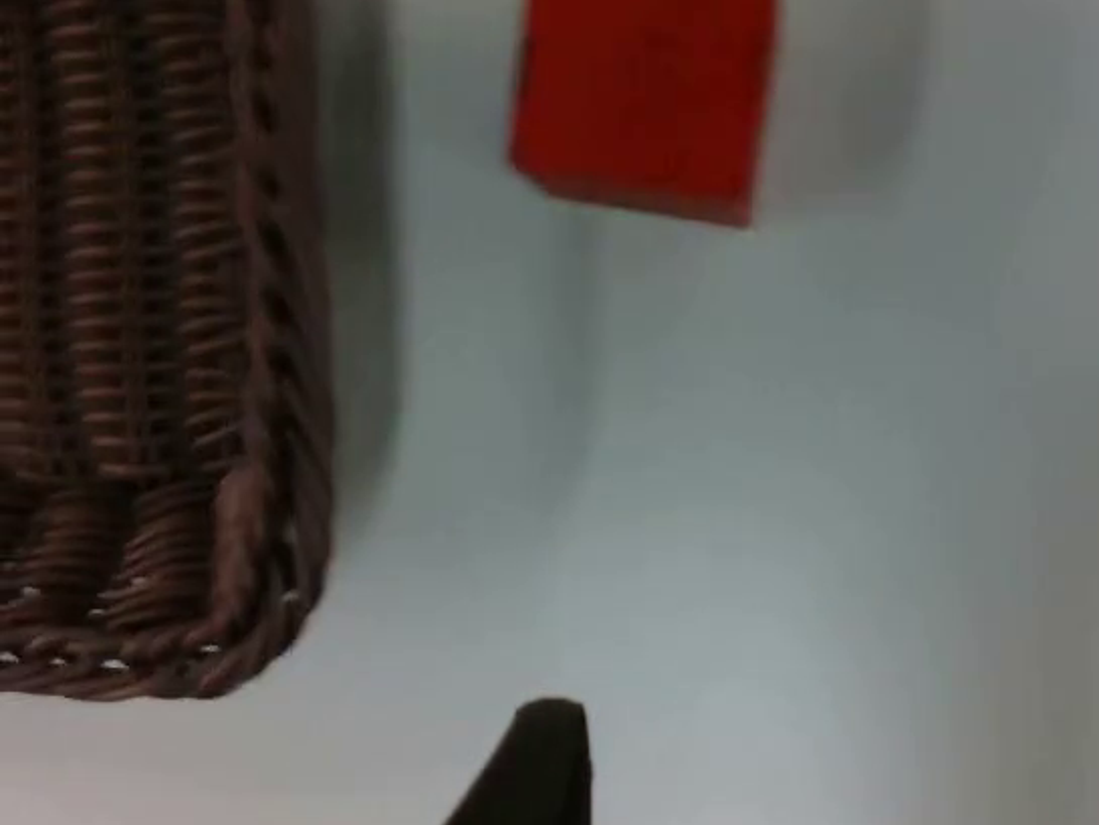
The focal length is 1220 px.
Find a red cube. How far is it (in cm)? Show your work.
Pixel: (642, 91)
Opposite edges: (523, 56), (767, 89)
Size in pixels = sqrt((767 - 523)**2 + (89 - 56)**2) = 246 px
Actual size ~ 4.7 cm
Distance from the camera = focal length * actual size / size in pixels = 1220 * 4.7 / 246 = 23.3 cm
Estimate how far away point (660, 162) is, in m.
0.23
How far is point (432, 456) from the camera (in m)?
0.29
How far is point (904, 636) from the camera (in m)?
0.28
